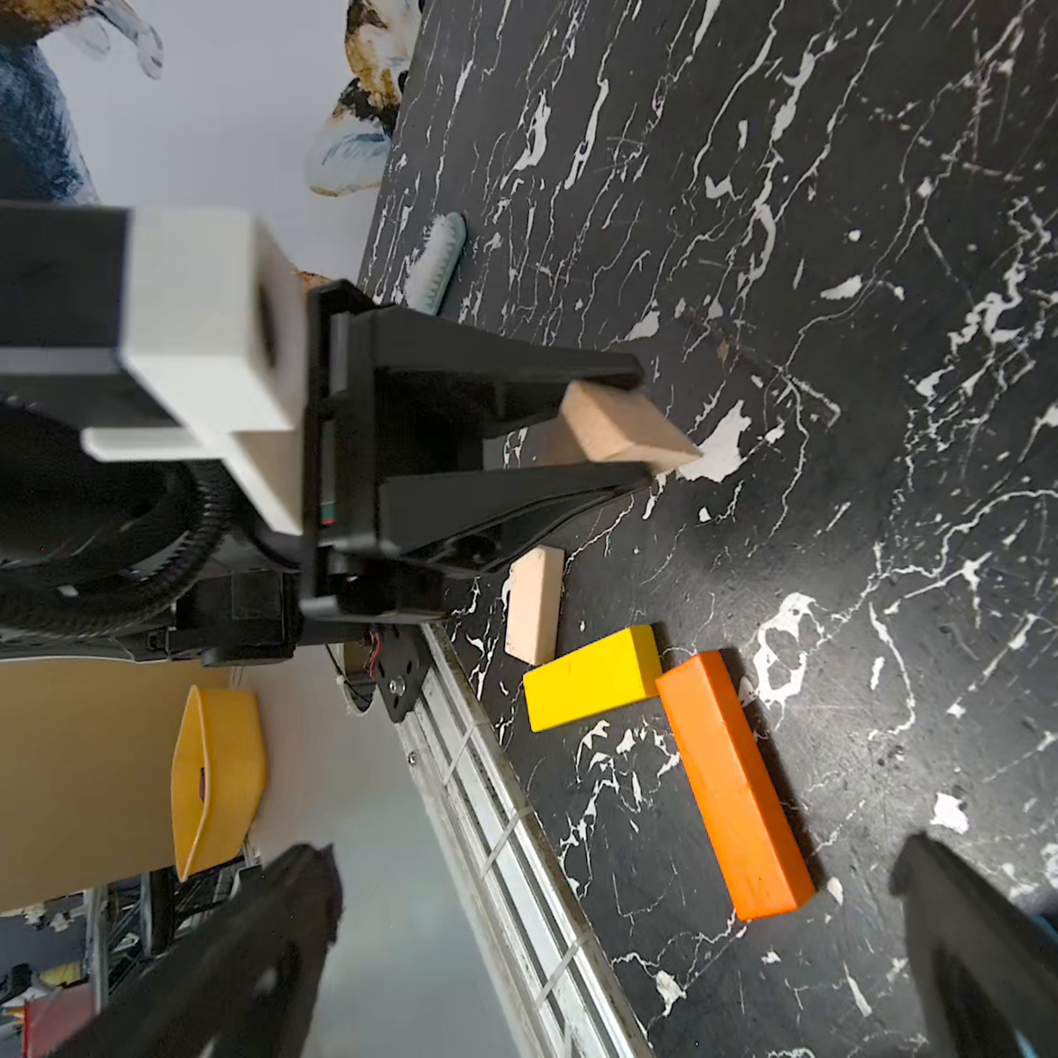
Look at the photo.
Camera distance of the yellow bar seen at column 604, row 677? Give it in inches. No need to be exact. Looks like 11 inches.
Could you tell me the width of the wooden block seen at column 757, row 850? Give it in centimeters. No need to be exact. About 3 centimeters.
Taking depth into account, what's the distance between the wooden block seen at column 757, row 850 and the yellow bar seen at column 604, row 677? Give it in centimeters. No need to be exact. I get 10 centimeters.
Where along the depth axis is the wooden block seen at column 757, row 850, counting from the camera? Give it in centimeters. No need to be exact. It's about 22 centimeters away.
